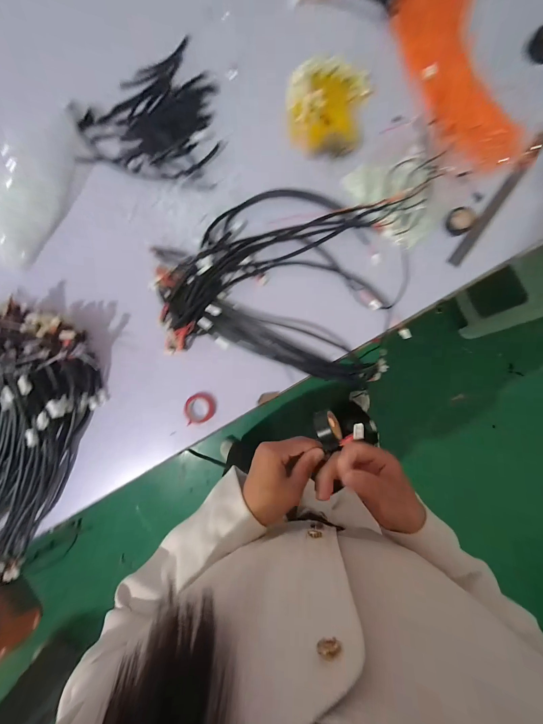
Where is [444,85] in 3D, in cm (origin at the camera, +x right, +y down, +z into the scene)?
(33.3, -53.1, 52.2)

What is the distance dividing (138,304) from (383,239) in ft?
1.723

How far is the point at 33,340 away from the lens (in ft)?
1.628

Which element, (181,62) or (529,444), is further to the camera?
(529,444)

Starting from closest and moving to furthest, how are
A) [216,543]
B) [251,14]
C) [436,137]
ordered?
[216,543] → [436,137] → [251,14]

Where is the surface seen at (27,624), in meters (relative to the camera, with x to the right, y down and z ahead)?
(-1.147, 1.231, 1.276)

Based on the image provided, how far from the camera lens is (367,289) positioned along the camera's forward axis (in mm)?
532

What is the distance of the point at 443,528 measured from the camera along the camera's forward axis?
299mm

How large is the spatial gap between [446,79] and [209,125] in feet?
1.554

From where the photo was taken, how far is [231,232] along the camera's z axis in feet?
1.817

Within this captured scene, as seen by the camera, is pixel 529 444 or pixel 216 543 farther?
pixel 529 444

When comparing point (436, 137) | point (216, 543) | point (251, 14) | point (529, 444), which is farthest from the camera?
point (529, 444)

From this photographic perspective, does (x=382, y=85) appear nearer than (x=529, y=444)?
Yes

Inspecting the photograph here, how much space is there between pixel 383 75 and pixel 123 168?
1.883 ft

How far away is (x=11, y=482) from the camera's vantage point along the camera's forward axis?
549 mm

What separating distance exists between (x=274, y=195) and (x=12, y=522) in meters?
0.861

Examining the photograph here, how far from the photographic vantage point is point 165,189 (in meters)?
0.577

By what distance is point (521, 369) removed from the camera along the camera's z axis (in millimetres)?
1288

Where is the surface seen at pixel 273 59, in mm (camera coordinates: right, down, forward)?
(3, -643, 578)

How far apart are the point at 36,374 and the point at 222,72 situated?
72.3 centimetres

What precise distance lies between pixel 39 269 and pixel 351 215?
0.678 metres

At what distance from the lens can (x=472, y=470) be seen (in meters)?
1.971

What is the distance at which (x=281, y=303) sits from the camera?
0.575m
